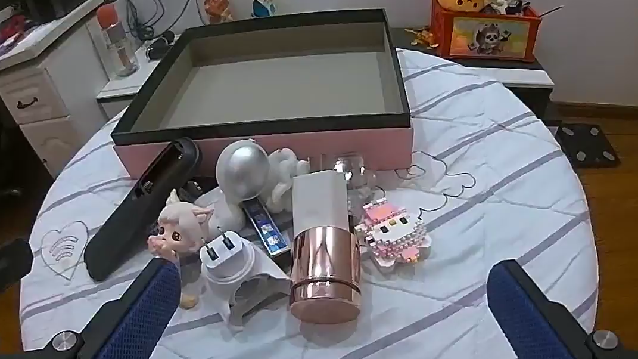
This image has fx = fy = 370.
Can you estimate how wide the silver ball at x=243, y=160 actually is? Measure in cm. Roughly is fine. around 4 centimeters
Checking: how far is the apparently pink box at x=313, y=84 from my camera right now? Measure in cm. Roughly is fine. around 43 centimeters
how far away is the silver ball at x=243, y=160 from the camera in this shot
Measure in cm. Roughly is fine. around 27 centimeters
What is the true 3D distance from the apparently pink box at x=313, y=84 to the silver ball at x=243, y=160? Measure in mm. around 183 millimeters
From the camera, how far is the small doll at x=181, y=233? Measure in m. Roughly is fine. around 0.25 meters
